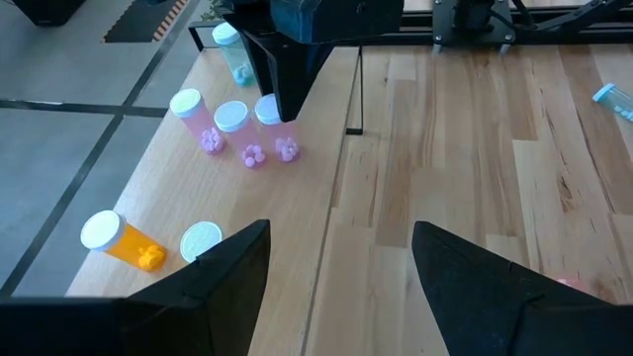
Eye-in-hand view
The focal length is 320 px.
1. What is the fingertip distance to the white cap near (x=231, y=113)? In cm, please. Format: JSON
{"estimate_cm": 17}
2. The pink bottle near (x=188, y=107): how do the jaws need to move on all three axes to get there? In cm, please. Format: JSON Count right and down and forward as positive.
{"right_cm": -12, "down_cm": -2, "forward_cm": 17}
